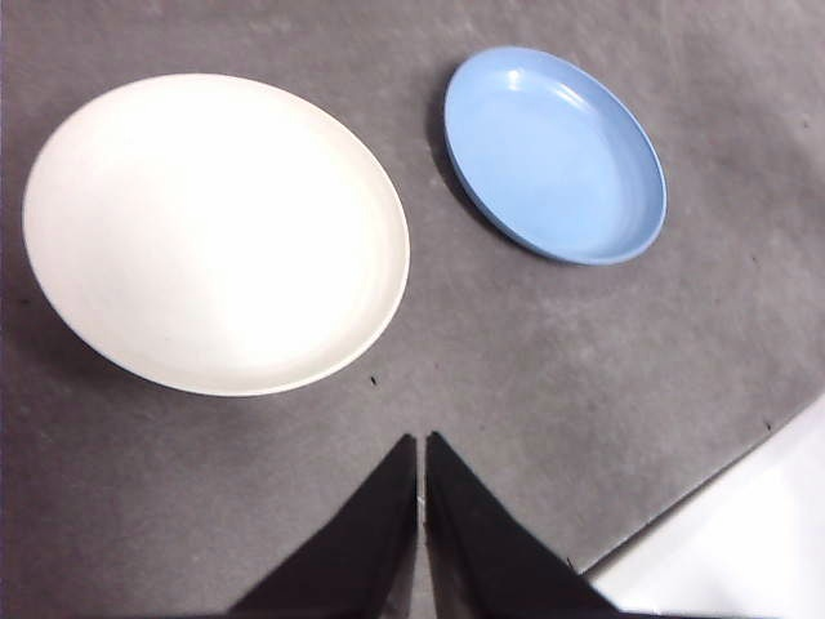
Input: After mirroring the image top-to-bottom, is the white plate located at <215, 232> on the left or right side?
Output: left
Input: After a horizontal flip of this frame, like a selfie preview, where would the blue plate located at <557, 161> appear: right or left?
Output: left
